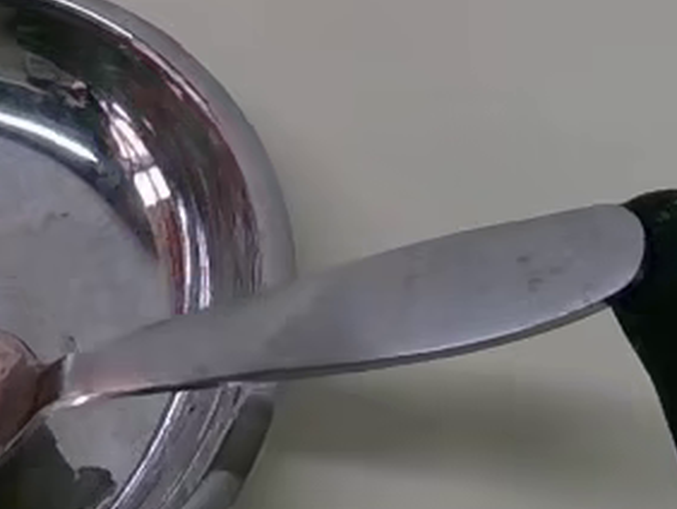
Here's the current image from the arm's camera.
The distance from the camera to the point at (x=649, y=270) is 9.4 centimeters.
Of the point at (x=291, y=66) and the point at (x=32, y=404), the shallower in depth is the point at (x=32, y=404).
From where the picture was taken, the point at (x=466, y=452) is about 15.5 centimeters away.
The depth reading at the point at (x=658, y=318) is 9.3 centimeters.
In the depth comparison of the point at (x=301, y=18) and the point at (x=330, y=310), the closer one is the point at (x=330, y=310).
